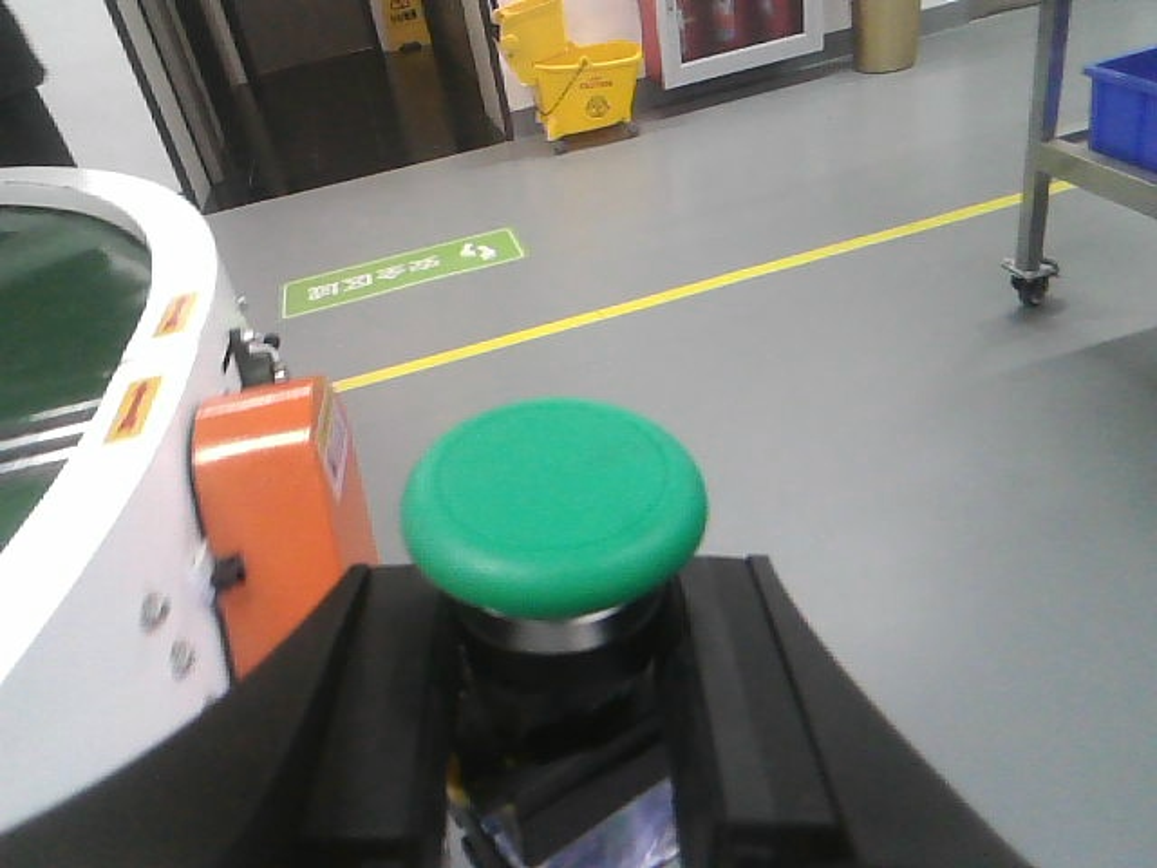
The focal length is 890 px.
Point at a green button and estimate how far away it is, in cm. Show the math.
Position in the image: (555, 507)
Endpoints: (402, 508), (705, 508)
Size in pixels = 705 - 402 = 303 px
True size ≈ 3.7 cm
Distance from the camera = focal length * true size / size in pixels = 890 * 3.7 / 303 = 10.9 cm
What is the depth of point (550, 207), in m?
3.098
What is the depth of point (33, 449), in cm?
67.9
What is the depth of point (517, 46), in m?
3.351
